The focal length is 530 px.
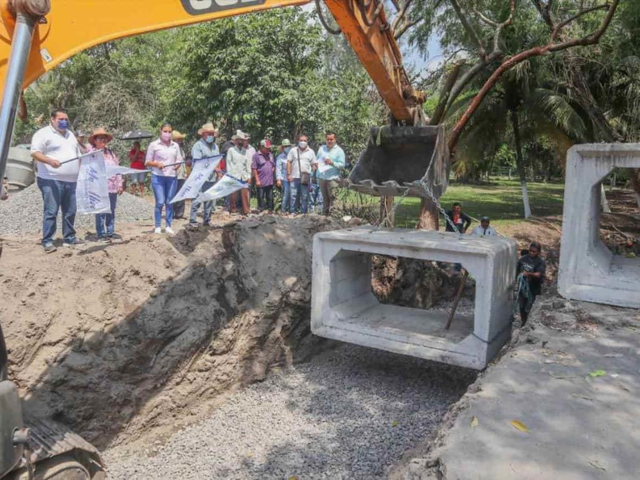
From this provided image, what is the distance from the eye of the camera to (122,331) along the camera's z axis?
5.56m

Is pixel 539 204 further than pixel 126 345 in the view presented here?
Yes

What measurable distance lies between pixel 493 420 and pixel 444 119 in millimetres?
13245

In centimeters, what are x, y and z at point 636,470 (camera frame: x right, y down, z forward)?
(156, 114, 263)

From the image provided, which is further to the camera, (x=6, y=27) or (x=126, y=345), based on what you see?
(x=126, y=345)

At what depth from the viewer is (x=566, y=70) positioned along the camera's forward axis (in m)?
14.3

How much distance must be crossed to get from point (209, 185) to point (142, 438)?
470 centimetres

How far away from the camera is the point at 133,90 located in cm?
2217

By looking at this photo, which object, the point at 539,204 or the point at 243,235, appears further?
the point at 539,204

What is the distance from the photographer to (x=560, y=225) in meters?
14.8

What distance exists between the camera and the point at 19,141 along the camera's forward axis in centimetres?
2746

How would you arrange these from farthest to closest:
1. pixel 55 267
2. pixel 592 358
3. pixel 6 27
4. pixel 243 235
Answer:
pixel 243 235
pixel 55 267
pixel 592 358
pixel 6 27

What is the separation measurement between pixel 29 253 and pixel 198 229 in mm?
2034

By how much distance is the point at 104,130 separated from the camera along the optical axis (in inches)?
296

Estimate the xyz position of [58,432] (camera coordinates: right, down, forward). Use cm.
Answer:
(-203, 150, 411)

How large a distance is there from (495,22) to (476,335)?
9.38m

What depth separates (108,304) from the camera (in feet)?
18.6

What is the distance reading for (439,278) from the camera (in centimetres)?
979

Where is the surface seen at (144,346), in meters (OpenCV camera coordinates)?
(-1.87, 1.14, 5.67)

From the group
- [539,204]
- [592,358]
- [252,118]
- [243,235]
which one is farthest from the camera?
[539,204]

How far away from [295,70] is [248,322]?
10066 mm

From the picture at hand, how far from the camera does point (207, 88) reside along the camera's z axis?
48.8ft

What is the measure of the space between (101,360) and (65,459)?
163 centimetres
